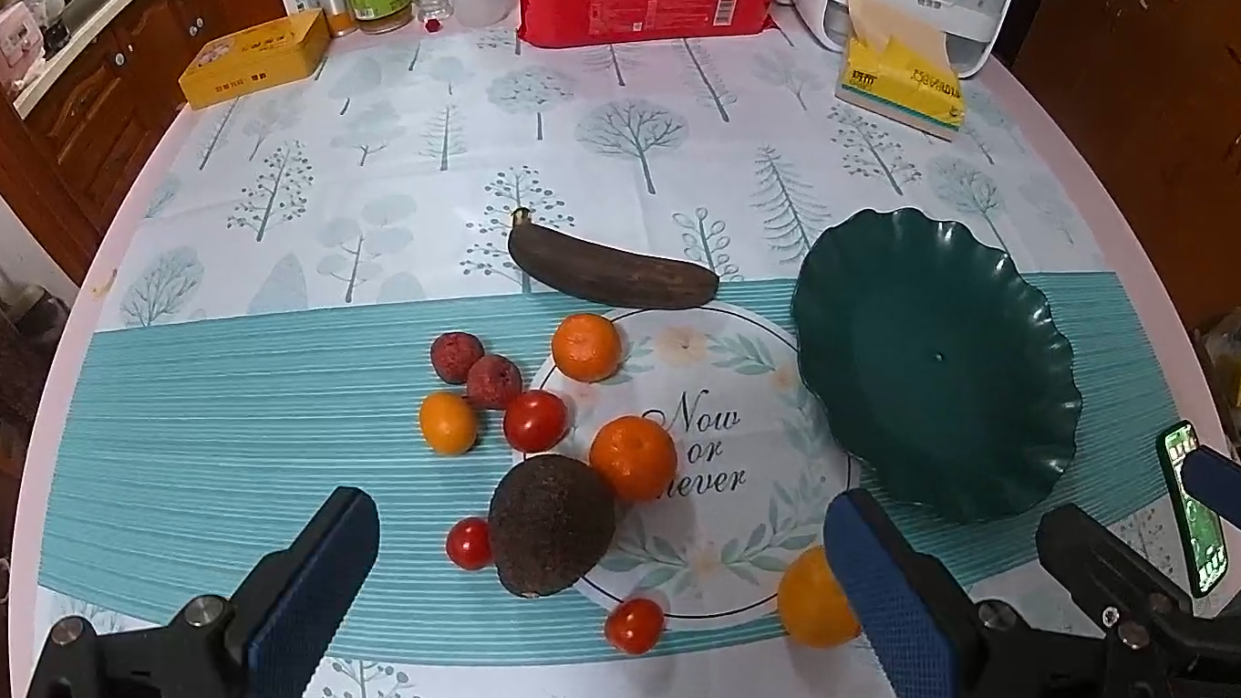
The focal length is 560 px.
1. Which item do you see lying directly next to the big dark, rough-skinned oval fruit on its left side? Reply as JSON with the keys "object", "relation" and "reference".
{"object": "small red tomato", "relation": "next to", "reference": "dark oval fruit"}
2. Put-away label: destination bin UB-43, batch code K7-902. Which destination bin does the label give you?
The destination bin is UB-43.
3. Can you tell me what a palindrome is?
A palindrome is a word or phrase that reads the same forwards and backwards, such as 'level'.
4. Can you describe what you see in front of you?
Various fruits and a plate are spread out on a table with a patterned cloth, with gripper jaws showing at the bottom of the view.
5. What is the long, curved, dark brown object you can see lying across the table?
It is an overripe banana.
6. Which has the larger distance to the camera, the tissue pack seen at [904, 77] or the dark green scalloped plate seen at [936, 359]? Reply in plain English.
The tissue pack is further away.
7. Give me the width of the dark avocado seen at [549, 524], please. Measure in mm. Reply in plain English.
About 58 mm.
